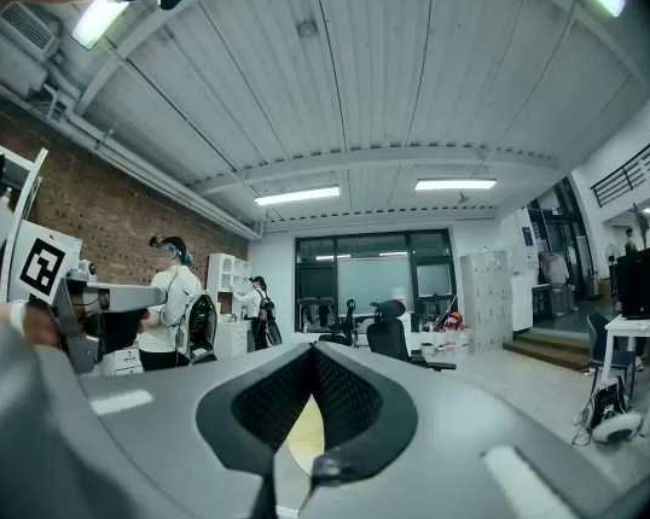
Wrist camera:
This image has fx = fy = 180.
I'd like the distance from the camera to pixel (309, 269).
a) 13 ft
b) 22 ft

a) 13 ft

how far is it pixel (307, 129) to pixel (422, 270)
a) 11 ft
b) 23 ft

a) 11 ft

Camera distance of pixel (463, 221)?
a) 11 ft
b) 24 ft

a) 11 ft

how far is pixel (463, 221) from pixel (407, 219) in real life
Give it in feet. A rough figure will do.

4 ft

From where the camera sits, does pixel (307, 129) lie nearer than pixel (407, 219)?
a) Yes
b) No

a) Yes

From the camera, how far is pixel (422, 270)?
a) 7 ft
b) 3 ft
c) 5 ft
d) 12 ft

d) 12 ft

